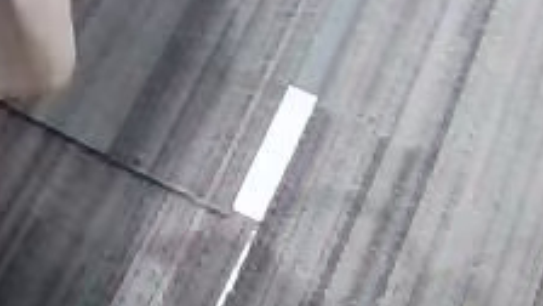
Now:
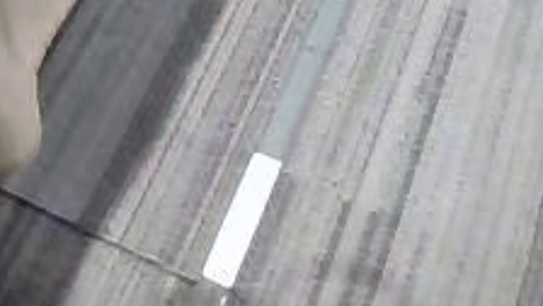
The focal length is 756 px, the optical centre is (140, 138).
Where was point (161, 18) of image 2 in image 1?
out of view
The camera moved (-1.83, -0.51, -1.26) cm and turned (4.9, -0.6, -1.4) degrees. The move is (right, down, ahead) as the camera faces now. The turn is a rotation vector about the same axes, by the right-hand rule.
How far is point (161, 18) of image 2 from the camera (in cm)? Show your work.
In image 1: out of view, so can't triangulate
Depth ~ 70.2 cm
